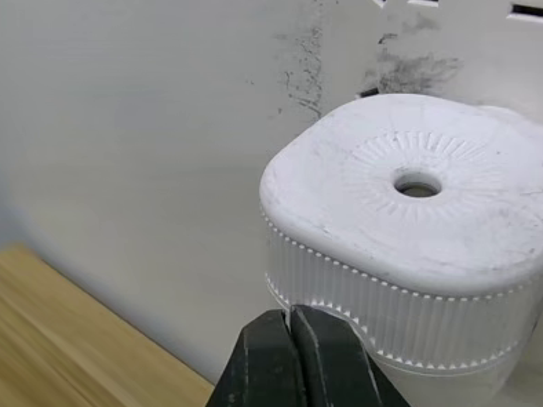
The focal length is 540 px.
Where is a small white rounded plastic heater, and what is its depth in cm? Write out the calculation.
Position in the image: (423, 214)
Edge pixels: (269, 166), (542, 302)
Apparent size = √((542 - 269)² + (302 - 166)²) = 305 px
Real size ≈ 5.6 cm
Distance from the camera = focal length × real size / apparent size = 540 × 5.6 / 305 = 9.9 cm
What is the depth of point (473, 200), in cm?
9.4
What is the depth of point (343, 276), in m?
0.091
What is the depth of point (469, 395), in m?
0.098
